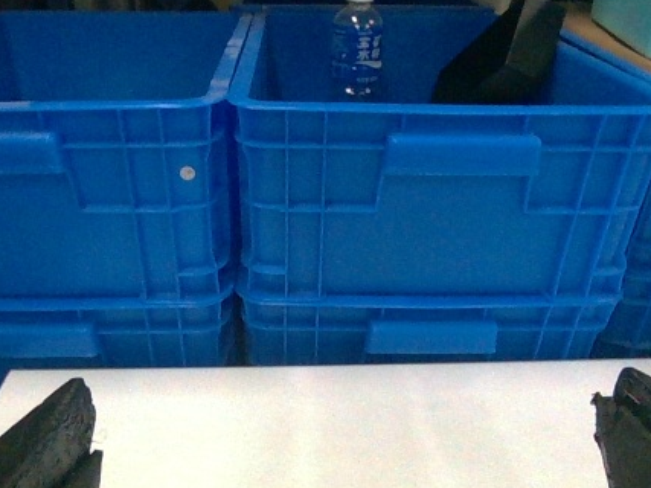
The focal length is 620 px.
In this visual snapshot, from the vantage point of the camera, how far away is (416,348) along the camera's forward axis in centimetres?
49.4

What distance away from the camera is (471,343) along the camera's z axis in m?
0.496

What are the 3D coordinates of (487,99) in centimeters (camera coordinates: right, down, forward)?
(16.5, -14.7, 64.2)

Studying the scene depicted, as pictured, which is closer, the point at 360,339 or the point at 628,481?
the point at 628,481

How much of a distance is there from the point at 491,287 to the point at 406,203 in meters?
0.105

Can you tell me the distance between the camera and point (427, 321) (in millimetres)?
496

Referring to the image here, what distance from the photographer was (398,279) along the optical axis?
48.1 centimetres

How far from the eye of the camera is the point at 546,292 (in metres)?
0.493

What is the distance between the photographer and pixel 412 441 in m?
0.427

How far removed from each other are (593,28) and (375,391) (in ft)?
1.577

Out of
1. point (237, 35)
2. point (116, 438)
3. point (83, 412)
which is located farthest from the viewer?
point (237, 35)

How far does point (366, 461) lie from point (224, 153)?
0.774 ft

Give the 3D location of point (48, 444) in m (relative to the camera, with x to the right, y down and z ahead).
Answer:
(-0.038, 0.027, 0.081)

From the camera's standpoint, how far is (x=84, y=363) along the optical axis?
49.0cm

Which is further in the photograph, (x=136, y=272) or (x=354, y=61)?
(x=354, y=61)

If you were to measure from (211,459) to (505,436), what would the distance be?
8.07 inches

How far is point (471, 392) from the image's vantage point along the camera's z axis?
47.2 cm

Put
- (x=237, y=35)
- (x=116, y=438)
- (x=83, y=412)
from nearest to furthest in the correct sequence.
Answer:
1. (x=83, y=412)
2. (x=116, y=438)
3. (x=237, y=35)

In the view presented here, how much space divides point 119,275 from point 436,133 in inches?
9.89

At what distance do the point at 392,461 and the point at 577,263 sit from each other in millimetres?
210

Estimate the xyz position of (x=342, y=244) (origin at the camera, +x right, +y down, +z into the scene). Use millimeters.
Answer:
(12, 1, 462)

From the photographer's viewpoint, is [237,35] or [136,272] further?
[237,35]

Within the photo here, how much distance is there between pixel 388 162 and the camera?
41.4 cm
